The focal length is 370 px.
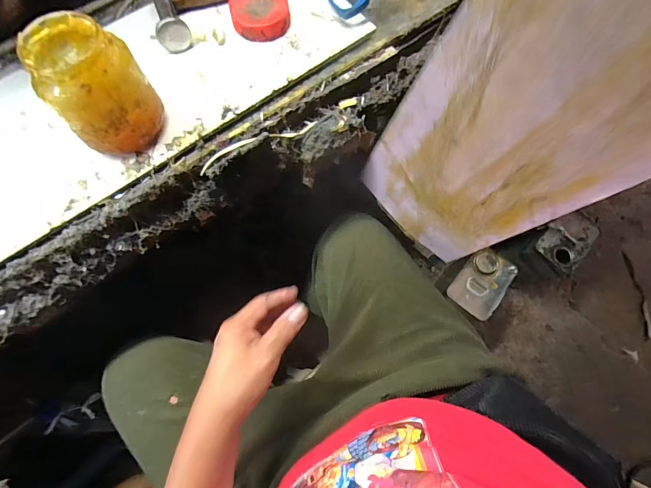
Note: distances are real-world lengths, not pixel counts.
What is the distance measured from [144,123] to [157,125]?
1.5 centimetres

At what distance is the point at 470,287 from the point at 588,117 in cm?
60.2

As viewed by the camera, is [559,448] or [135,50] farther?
[135,50]

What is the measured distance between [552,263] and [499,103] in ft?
2.15

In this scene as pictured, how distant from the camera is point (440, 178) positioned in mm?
400

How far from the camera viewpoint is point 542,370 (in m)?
0.97

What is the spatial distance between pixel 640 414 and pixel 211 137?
1.20 metres

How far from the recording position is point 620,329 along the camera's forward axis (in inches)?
39.40

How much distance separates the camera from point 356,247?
0.54 m

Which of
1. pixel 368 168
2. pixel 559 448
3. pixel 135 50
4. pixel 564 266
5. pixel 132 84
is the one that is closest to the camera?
pixel 132 84

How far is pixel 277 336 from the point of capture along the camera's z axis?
14.15 inches

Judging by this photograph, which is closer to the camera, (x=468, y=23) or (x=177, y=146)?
(x=468, y=23)

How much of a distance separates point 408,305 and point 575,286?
31.91 inches

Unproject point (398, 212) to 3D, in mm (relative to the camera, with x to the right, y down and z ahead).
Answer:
(104, -46, 521)

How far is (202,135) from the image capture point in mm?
376

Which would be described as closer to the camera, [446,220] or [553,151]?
[553,151]

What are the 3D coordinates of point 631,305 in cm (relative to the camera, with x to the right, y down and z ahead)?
(85.3, 17.2, 100.9)

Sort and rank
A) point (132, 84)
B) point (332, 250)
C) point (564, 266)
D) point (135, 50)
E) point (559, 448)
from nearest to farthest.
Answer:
point (132, 84), point (559, 448), point (135, 50), point (332, 250), point (564, 266)

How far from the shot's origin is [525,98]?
270 mm

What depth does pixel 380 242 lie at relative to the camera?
0.53 meters

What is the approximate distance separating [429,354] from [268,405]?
0.675 feet

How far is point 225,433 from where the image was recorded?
1.045 feet

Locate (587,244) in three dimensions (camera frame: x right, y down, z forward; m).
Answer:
(0.597, 0.001, 0.826)
